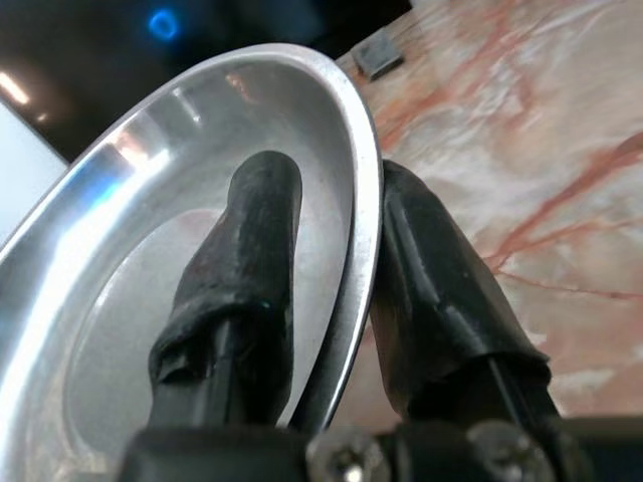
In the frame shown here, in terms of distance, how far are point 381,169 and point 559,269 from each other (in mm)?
159

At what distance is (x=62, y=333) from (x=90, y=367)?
1.31 inches

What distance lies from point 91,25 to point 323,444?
1064 millimetres

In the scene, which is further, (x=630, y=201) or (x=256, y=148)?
(x=630, y=201)

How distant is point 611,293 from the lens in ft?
0.572

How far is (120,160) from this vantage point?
0.642 ft

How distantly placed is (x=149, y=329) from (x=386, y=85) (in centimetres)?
46.3

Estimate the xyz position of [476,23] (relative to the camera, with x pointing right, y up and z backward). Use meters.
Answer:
(0.200, 0.267, -0.505)

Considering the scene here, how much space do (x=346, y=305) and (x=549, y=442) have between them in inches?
1.34

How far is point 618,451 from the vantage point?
0.166ft

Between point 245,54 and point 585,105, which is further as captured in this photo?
point 585,105

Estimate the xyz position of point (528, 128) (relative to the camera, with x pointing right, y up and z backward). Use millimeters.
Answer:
(157, 80, -299)

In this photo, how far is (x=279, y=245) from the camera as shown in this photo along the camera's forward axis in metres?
0.065

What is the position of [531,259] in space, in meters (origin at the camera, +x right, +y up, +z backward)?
(0.112, -0.013, -0.209)

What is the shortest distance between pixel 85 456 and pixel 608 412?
18.4cm

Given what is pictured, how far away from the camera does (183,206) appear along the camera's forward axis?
0.611 ft

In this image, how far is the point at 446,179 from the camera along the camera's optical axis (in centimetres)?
30.3

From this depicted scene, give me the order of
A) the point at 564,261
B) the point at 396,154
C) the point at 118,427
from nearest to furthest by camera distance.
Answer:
the point at 118,427, the point at 564,261, the point at 396,154

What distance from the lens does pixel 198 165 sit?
186 mm

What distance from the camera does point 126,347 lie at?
157 mm

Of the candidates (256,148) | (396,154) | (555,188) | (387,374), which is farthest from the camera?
(396,154)

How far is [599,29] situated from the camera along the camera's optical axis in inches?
13.80

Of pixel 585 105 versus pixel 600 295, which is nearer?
pixel 600 295
